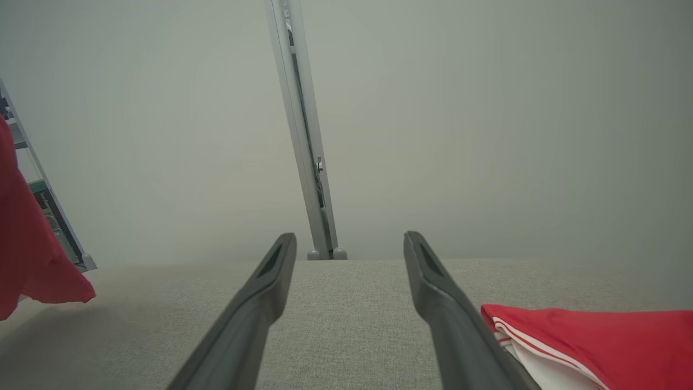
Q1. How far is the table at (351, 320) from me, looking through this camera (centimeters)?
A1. 29.6 cm.

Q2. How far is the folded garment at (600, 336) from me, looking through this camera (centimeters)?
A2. 20.0 cm.

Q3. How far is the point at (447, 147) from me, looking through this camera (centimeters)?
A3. 58.0 cm.

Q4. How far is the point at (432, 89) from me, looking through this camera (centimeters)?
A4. 54.9 cm.

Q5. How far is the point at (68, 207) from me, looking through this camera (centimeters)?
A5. 90.1 cm.

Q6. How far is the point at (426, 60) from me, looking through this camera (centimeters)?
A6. 53.4 cm.

